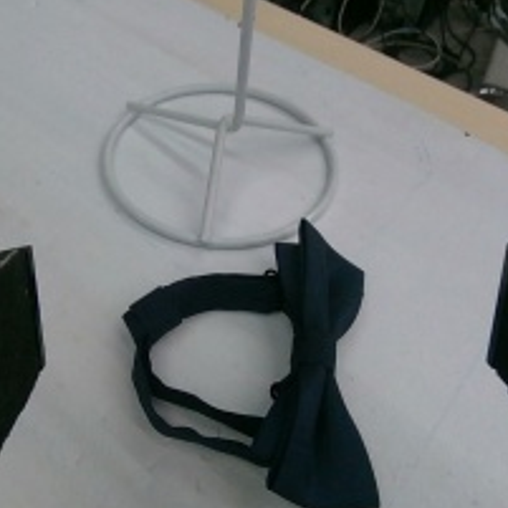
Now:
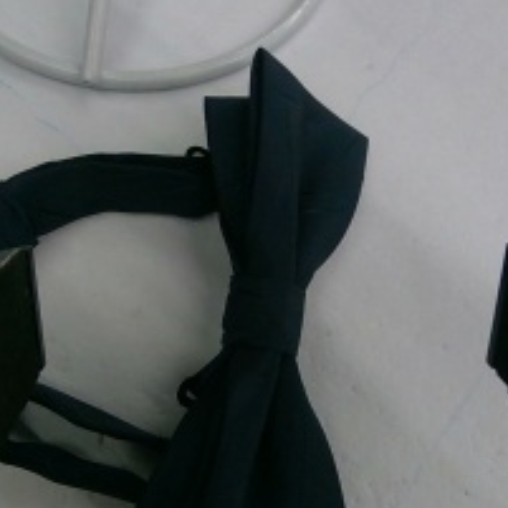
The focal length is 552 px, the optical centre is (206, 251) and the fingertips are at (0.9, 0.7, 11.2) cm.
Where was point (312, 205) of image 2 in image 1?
[335, 300]
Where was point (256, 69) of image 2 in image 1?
[301, 228]
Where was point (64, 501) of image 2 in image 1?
[197, 471]
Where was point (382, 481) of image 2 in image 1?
[395, 464]
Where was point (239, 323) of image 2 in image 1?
[300, 352]
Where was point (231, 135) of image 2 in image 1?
[290, 261]
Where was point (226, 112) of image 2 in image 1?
[286, 250]
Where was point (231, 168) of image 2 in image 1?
[291, 277]
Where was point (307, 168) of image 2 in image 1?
[332, 280]
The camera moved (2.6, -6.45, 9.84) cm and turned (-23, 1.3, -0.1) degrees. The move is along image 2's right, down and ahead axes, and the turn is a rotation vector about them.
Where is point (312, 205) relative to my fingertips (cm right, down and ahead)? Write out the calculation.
In image 1: (335, 300)
Lens distortion: small
With the camera's turn undone = (335, 300) rotated by (23, -1.3, 0.1) degrees = (328, 73)
Disparity in y = 73 - 205 = -132 px
Pixels from centre = 73 - 251 = -178 px
Depth = (focal length · move down - pixels from centre · move ahead) / disparity = (552 · (-6.45) - (-178) · 9.84) / (-132) = (-3560.4 - (-1751.52)) / (-132) = -1808.88 / (-132) = 13.7 cm
Right of the camera = (x - centre x) · depth / focal length = (312 - 206) · 13.7 / 552 = 2.6 cm
Down from the camera = (y - centre y) · depth / focal length = (205 - 251) · 13.7 / 552 = -1.1 cm
From the fingertips = (right, down, depth) - fingertips = (2.6, -1.1, 13.7) - (0.9, 0.7, 11.2) = (1.7, -1.8, 2.5) cm
Between the fingers? no
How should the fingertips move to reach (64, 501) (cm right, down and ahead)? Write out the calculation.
In image 1: (197, 471)
Lens distortion: small
With the camera's turn undone = (197, 471) rotated by (23, -1.3, 0.1) degrees = (185, 239)
Disparity in y = 239 - 501 = -262 px
Pixels from centre = 239 - 251 = -12 px
Depth = (focal length · move down - pixels from centre · move ahead) / disparity = (552 · (-6.45) - (-12) · 9.84) / (-262) = (-3560.4 - (-118.08)) / (-262) = -3442.32 / (-262) = 13.1 cm
Right of the camera = (x - centre x) · depth / focal length = (64 - 206) · 13.1 / 552 = -3.4 cm
Down from the camera = (y - centre y) · depth / focal length = (501 - 251) · 13.1 / 552 = 5.9 cm
From the fingertips = (right, down, depth) - fingertips = (-3.4, 5.9, 13.1) - (0.9, 0.7, 11.2) = (-4.3, 5.2, 1.9) cm
Between the fingers? no
